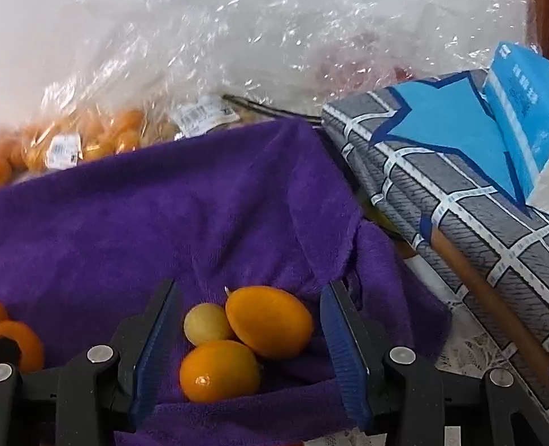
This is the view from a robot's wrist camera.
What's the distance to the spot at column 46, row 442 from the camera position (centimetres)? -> 11.1 centimetres
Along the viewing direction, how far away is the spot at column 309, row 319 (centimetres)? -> 14.9 centimetres
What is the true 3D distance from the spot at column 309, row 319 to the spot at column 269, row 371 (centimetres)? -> 3.2 centimetres
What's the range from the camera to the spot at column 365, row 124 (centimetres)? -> 21.1 centimetres
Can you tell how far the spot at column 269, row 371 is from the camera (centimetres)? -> 15.3 centimetres
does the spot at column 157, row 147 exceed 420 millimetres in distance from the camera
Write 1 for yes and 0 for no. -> 0
